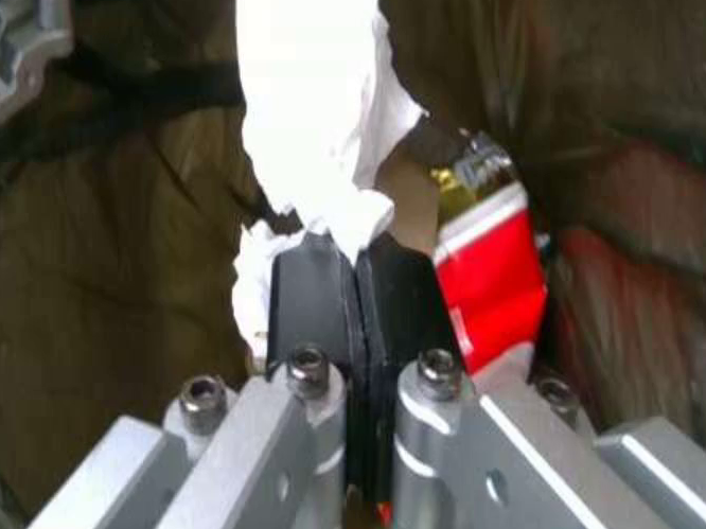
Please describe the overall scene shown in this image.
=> A metallic gripper with dark fingertips extends from the bottom of the view, with its jaws close together at crumpled white material. A red and white item lies to the right, near something shiny. The background is a blurred, brownish, wrinkled surface with some reddish areas on the right.
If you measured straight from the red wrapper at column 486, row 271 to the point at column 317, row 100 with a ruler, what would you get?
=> 0.210 m
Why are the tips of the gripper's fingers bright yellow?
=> They are not yellow; they are black.
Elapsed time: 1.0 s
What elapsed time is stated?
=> 1.0 s
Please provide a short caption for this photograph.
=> Gripper jaws above assorted litter
